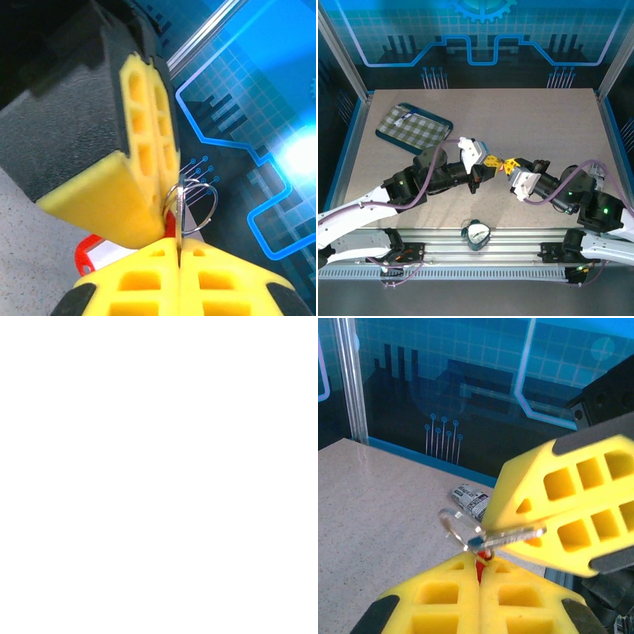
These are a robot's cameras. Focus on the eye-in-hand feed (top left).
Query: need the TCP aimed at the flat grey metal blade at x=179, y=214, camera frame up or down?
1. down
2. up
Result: 2
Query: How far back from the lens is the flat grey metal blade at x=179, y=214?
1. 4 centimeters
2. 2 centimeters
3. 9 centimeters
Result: 3
